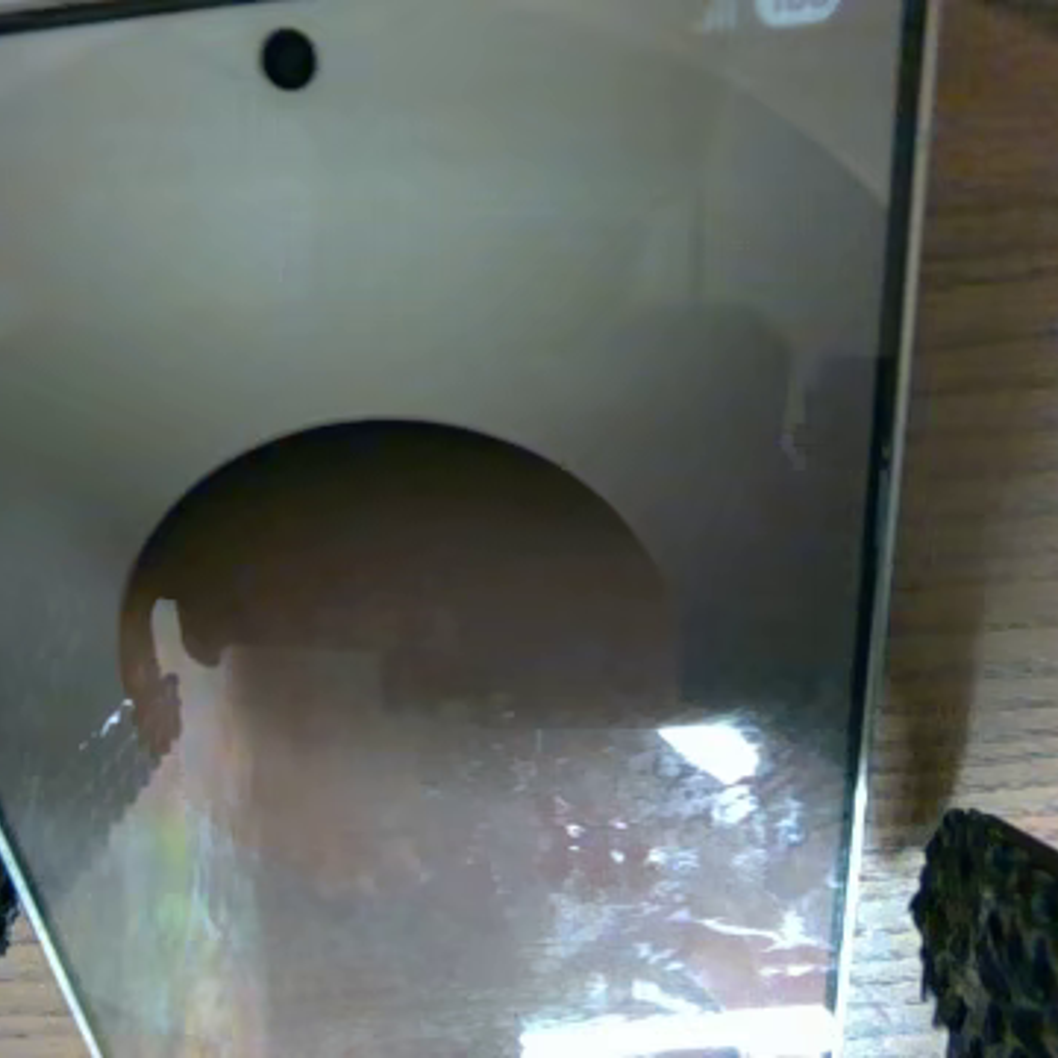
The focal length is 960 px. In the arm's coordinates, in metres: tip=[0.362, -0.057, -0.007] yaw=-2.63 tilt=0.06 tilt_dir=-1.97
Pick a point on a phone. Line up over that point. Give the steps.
Phone: pixel (409, 530)
Going straight down, the gripper lands at: (464, 867)
Offset right in the picture ≈ -0.005 m
Offset up in the picture ≈ 0.041 m
Picture right, in the arm's axes = (cos(yaw), sin(yaw)) = (cos(-2.63), sin(-2.63)) = (-0.872, -0.490)
Picture up, in the arm's axes = (-sin(yaw), cos(yaw)) = (0.490, -0.872)
Move = offset right * picture right + offset up * picture up = -0.005 * (-0.872, -0.490) + 0.041 * (0.490, -0.872) = (0.024, -0.033) m
Goal = tip + move = (0.362, -0.057) + (0.024, -0.033) = (0.386, -0.090) m
Length of the move = sqrt(0.024^2 + (-0.033)^2) = 0.041 m
Lined up before the move (within 0.02 m)? 0.041 >= 0.02, so no
